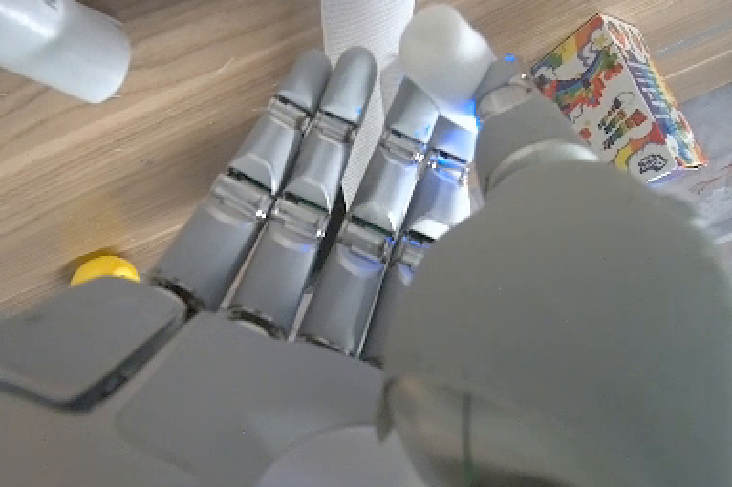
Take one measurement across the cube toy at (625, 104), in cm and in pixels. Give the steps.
Real span ≈ 12.7 cm
Opposite edges: (569, 36), (680, 171)
Span in the image = √((680 - 569)² + (171 - 36)²) = 175 px
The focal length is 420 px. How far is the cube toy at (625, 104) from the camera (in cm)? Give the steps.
Depth = focal length · real span / span in the image = 420 · 12.7 / 175 = 30.5 cm
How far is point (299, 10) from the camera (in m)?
0.213
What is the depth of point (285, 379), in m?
0.064
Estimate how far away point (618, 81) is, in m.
0.323
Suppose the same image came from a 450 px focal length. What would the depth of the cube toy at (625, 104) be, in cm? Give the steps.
Depth = focal length · real span / span in the image = 450 · 12.7 / 175 = 32.7 cm
